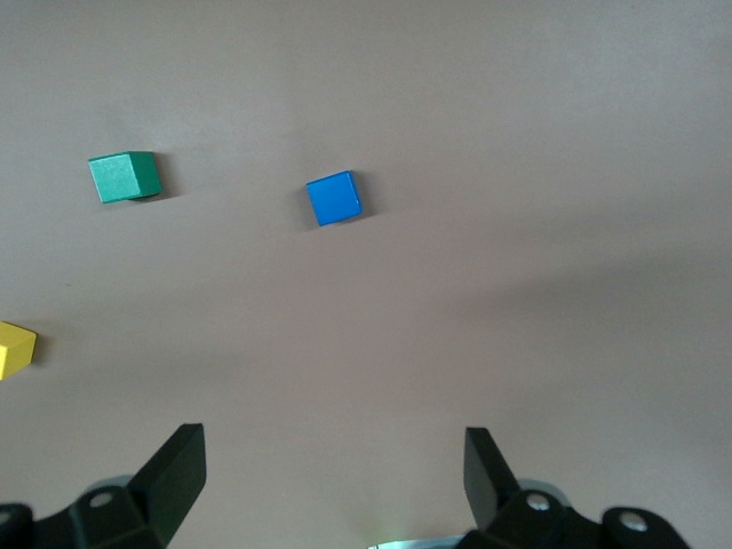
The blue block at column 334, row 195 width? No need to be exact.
5 cm.
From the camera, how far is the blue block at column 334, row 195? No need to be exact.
50 cm.
